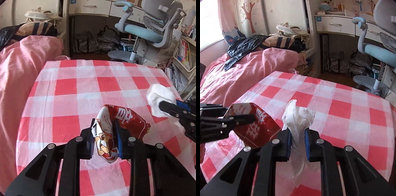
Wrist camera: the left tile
The white plastic bag at <159, 98> is at a depth of 12.4 cm.
Weighing the checked tablecloth at <68, 93> against the surface at <80, 140> for camera distance, the nearer is the surface at <80, 140>.
The surface at <140, 112> sits 20.2 cm from the camera.
The distance from the camera to the surface at <150, 107> is 21.5 cm.
Of the surface at <71, 29> and the surface at <128, 37>, the one sitting further away is the surface at <128, 37>.
The range from the camera to the surface at <115, 44> is 120.0 cm.
Along the camera's viewing axis, the surface at <158, 37> is 43.2 cm out.
